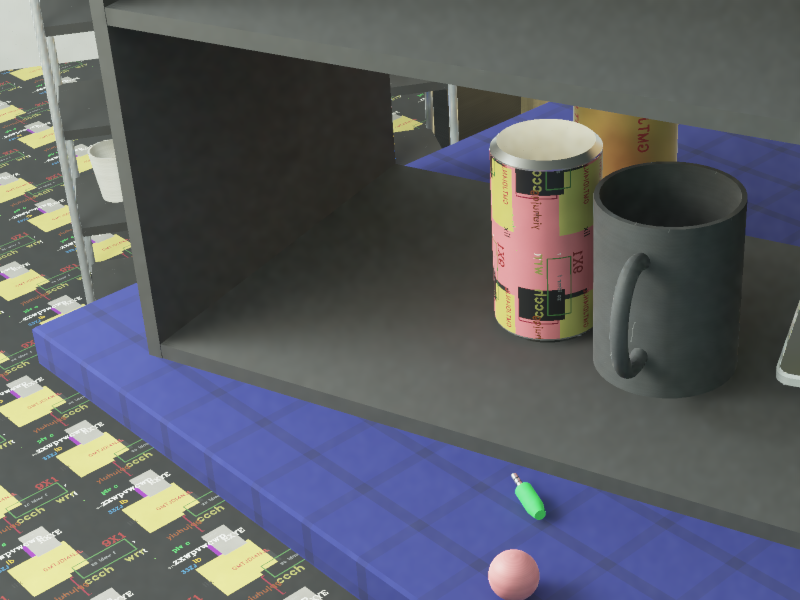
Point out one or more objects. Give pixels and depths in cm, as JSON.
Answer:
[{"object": "plug", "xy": [529, 498], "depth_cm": 79.6}, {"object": "ball", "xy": [513, 575], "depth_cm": 72.7}]

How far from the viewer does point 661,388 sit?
0.862 m

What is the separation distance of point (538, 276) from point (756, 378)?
0.139 metres

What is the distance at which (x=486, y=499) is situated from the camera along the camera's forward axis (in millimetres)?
812

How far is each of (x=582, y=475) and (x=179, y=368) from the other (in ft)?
0.892

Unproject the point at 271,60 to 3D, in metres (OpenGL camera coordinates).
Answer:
(-0.083, 0.155, -0.985)

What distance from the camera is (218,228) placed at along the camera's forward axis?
3.198 ft

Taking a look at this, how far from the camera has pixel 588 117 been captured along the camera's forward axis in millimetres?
947

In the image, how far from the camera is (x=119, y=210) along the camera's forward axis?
2254 mm

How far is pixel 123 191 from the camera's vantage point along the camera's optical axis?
2.949 ft

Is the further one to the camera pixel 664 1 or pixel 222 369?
pixel 222 369

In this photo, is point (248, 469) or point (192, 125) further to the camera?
point (192, 125)

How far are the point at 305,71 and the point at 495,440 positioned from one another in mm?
316

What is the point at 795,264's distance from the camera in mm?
986

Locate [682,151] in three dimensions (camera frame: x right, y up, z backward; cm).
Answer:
(21.7, 11.4, -116.6)

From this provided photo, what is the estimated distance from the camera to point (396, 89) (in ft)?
7.225

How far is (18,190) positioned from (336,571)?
206.3 centimetres

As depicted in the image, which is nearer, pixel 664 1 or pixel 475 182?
pixel 664 1
